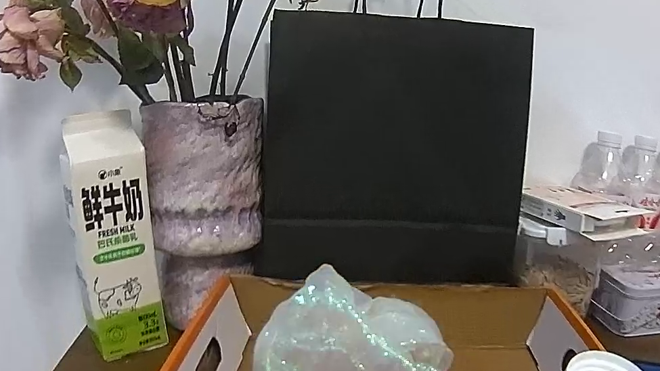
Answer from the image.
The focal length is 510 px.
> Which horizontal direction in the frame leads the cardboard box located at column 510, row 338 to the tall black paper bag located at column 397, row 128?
left
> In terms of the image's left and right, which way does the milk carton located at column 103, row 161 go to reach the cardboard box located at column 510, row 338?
right
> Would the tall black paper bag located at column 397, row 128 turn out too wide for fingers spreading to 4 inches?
Yep
